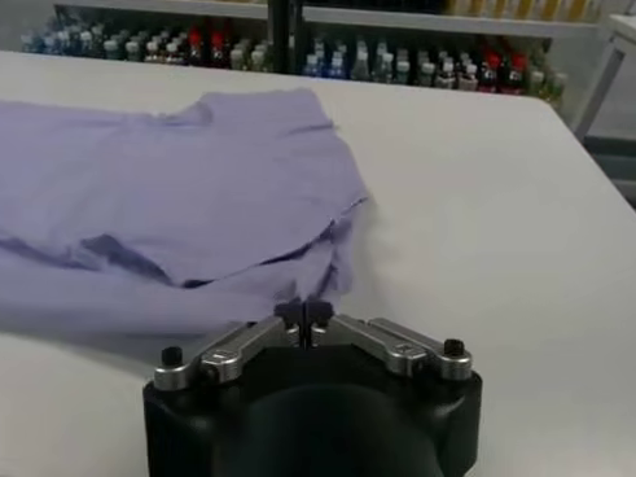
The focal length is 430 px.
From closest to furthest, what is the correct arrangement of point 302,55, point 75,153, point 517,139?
point 75,153, point 517,139, point 302,55

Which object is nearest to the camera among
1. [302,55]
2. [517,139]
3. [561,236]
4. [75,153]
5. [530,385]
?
[530,385]

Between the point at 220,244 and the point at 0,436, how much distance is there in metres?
0.18

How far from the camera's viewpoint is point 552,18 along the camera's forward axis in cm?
128.9

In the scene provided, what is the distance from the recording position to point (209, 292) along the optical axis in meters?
0.29

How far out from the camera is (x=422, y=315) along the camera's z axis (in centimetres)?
31.1

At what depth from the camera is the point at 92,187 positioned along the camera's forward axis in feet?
1.31

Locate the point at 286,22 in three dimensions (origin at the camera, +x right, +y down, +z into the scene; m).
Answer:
(-0.092, -0.634, 1.264)

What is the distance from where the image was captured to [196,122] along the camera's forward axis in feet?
1.67

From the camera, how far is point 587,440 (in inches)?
9.66

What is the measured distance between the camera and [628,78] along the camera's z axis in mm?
1926

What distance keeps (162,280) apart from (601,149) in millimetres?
2436

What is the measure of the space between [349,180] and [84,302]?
10.02 inches

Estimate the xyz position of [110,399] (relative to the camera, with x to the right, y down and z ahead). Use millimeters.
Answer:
(-121, 94, 247)

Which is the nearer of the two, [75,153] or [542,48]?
[75,153]

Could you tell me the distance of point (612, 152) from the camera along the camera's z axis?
215.0 cm

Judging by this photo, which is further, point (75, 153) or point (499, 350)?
point (75, 153)

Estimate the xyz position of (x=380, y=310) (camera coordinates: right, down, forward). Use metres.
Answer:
(0.045, 0.052, 0.312)

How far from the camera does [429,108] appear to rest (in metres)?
0.60

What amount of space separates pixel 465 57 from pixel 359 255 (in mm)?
1348

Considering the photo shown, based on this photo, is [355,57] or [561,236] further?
[355,57]

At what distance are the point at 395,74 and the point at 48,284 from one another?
1326 mm

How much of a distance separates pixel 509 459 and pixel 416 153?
33.9cm
